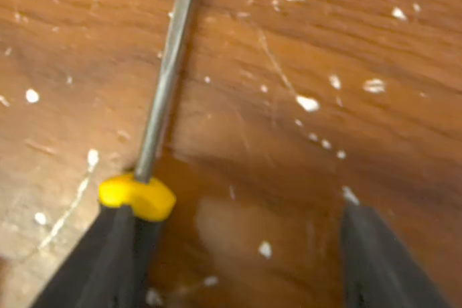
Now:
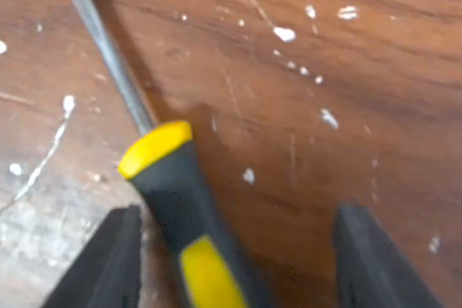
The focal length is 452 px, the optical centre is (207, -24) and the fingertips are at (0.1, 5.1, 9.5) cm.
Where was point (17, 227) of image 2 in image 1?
[38, 277]
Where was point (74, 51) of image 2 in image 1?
[100, 106]
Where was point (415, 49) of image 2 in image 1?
[445, 130]
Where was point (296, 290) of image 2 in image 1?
out of view
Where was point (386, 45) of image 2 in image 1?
[414, 124]
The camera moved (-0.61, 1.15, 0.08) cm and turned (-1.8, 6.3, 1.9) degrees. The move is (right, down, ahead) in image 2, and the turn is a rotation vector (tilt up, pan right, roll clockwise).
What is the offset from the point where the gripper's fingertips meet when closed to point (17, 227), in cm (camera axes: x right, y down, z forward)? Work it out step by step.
Same point in image 1: (38, 277)
Lens distortion: small, but non-square pixels can throw off triangulation
Depth ≈ 10.9 cm
Right of the camera ≈ -4.6 cm
Down from the camera ≈ 5.7 cm
From the fingertips = (right, down, depth) - fingertips = (-4.6, 5.7, 10.9) - (0.1, 5.1, 9.5) = (-4.7, 0.6, 1.4) cm
Would the fingertips close on that exact spot? maybe
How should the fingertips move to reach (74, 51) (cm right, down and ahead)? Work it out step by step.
Same point in image 1: (100, 106)
Lens distortion: small, but non-square pixels can throw off triangulation
Depth ≈ 11.7 cm
Right of the camera = (x - centre x) · depth / focal length = (74 - 207) · 11.7 / 452 = -3.4 cm
Down from the camera = (y - centre y) · depth / focal length = (51 - (-24)) · 11.7 / 452 = 1.9 cm
From the fingertips = (right, down, depth) - fingertips = (-3.4, 1.9, 11.7) - (0.1, 5.1, 9.5) = (-3.5, -3.2, 2.2) cm
Would the fingertips close on that exact spot? no
